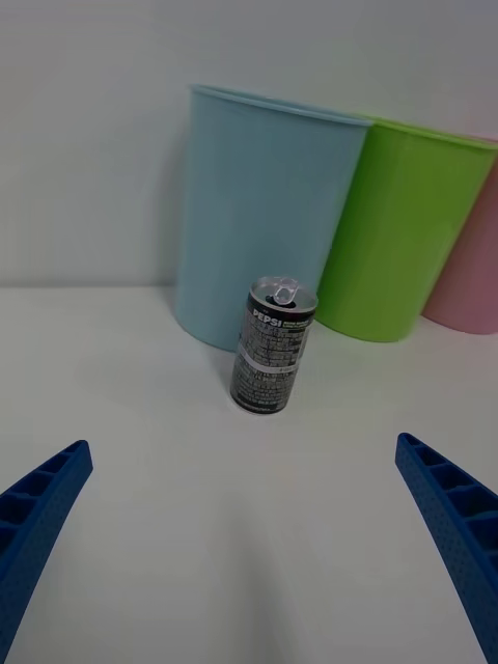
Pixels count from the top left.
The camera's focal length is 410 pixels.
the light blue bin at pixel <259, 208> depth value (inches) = 13
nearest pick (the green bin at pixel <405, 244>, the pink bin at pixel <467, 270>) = green bin
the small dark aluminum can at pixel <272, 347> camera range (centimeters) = 30
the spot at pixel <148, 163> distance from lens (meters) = 0.42
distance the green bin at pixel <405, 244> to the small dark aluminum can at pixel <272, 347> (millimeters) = 209
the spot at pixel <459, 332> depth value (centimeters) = 54
